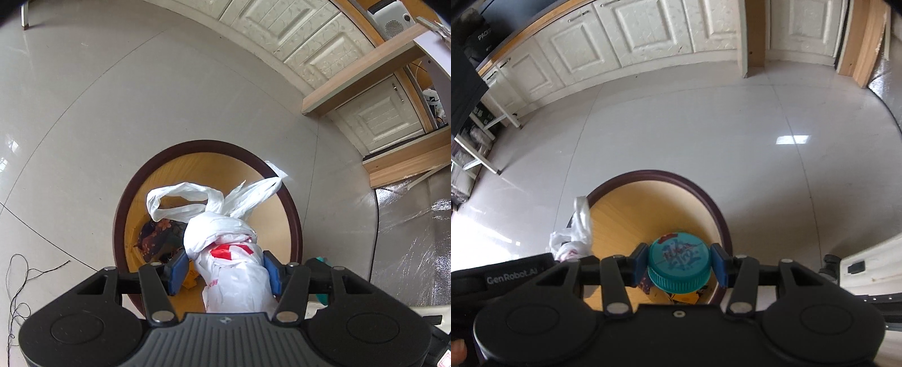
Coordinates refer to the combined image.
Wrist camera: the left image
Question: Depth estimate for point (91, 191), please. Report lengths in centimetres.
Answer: 40.1cm

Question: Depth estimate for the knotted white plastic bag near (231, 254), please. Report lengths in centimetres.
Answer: 12.3cm

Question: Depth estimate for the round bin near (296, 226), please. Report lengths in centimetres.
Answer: 29.8cm

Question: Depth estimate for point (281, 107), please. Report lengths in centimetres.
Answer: 76.7cm

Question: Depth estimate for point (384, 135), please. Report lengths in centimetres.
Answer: 83.4cm

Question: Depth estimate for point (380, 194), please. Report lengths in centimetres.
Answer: 98.4cm

